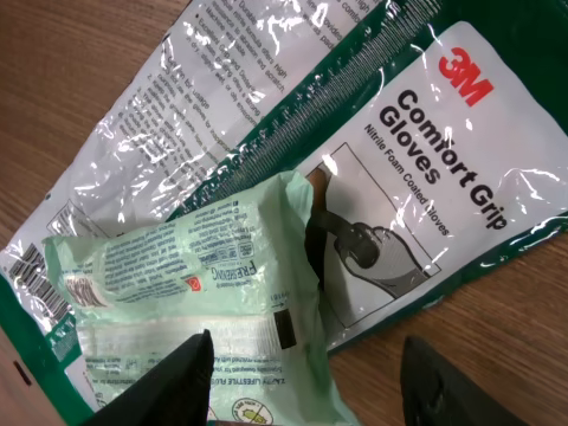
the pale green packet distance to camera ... 0.119 m.
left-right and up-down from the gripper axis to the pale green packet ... 0.030 m left, 0.005 m up.
